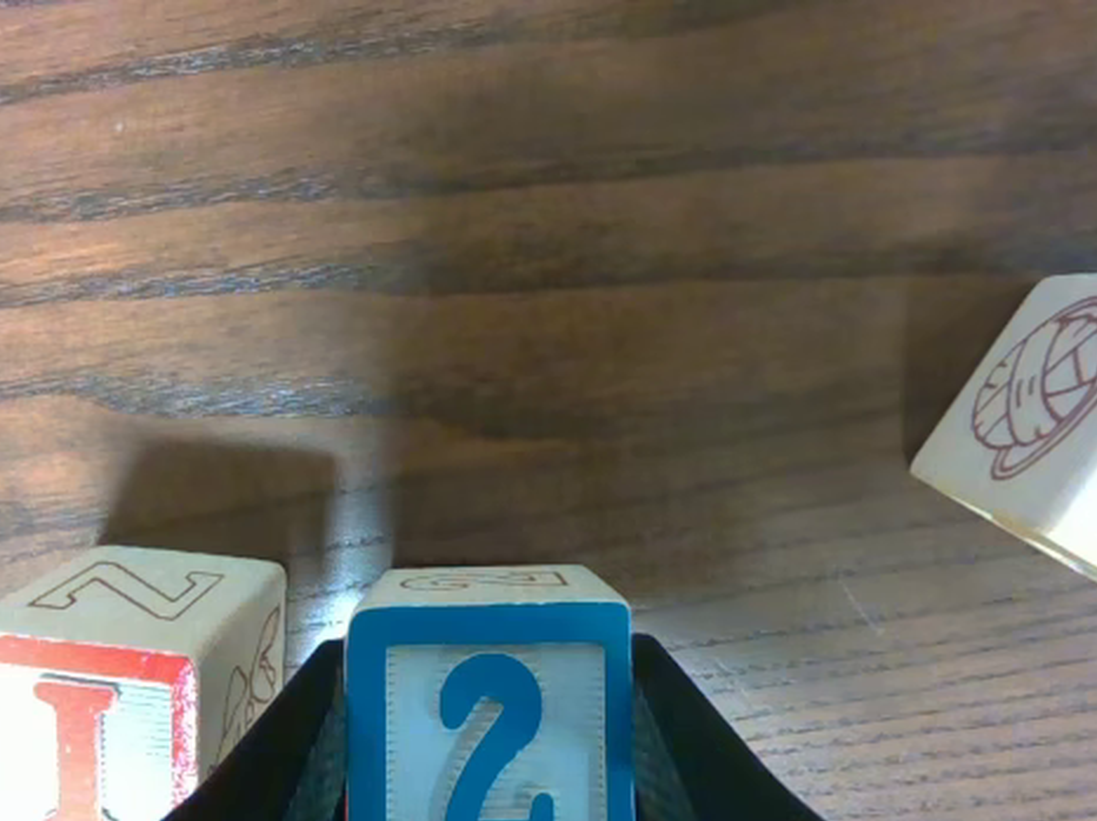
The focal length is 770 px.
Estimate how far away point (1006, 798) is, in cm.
10.9
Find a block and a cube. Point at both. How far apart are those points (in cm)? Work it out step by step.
Block: at (488, 650), depth ≈ 7.9 cm
Cube: at (1079, 445), depth ≈ 7.5 cm
Difference across the image ≈ 6.2 cm
Depth difference = 7.9 - 7.5 = 0.4 cm
Distance = √(difference across the image² + depth difference²) = √(6.2² + 0.4²) = 6.2 cm
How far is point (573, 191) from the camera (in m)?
0.101
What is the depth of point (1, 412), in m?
0.112
